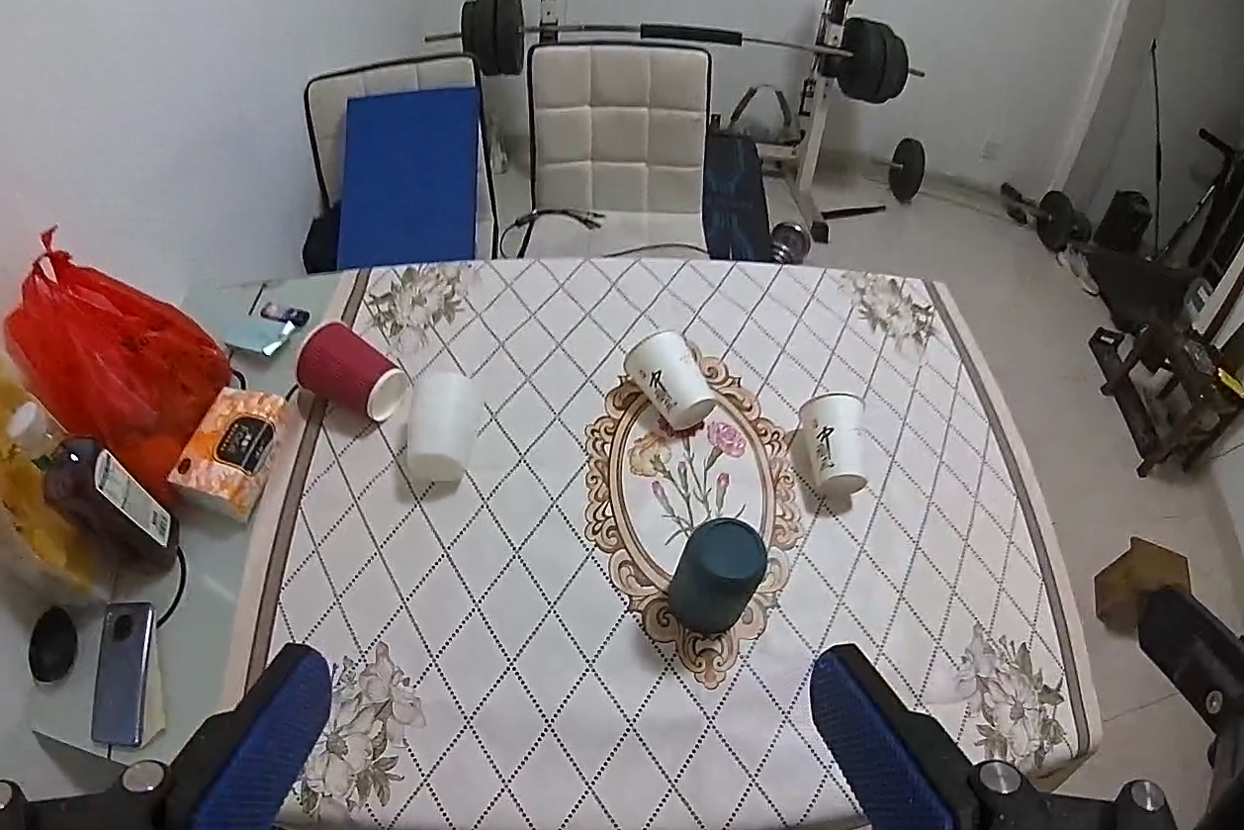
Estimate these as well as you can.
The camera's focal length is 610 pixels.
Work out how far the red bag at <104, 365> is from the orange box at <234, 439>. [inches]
7.1 in

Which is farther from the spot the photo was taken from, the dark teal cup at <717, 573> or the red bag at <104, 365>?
the red bag

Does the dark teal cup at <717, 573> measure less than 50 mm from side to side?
no

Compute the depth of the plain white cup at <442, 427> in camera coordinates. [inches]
22.9 in

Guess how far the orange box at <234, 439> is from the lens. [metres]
0.588 m

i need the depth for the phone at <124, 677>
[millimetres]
486 mm

